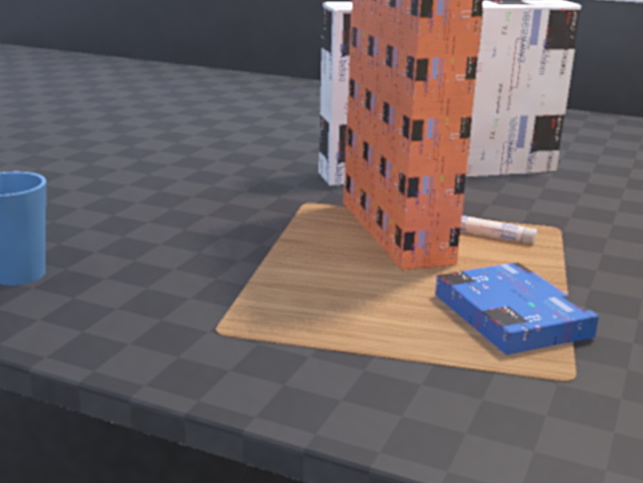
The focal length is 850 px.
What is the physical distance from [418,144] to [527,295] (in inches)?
6.64

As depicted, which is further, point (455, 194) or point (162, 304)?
point (455, 194)

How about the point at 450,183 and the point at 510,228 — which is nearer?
the point at 450,183

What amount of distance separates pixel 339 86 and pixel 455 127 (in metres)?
0.265

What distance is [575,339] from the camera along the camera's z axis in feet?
2.303

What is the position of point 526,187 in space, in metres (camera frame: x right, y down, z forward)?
(0.258, -0.068, 1.073)

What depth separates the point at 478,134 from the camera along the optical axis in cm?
108.6

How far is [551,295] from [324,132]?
1.389 ft

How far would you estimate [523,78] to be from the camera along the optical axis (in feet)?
3.520

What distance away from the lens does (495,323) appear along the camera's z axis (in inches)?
27.05

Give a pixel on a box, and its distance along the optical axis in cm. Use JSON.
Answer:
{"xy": [515, 307], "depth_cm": 71.1}

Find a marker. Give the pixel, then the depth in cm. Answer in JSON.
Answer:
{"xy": [498, 230], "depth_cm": 89.9}

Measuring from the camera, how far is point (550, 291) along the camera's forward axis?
742mm

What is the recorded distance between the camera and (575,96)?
1451 mm

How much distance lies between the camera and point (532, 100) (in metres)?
1.088

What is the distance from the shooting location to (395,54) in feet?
2.609

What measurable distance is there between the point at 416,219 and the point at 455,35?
0.565ft

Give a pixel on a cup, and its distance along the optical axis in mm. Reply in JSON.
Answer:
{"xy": [12, 224], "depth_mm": 748}

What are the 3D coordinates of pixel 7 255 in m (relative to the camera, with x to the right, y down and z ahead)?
(-0.284, 0.013, 0.761)

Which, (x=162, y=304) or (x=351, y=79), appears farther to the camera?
(x=351, y=79)
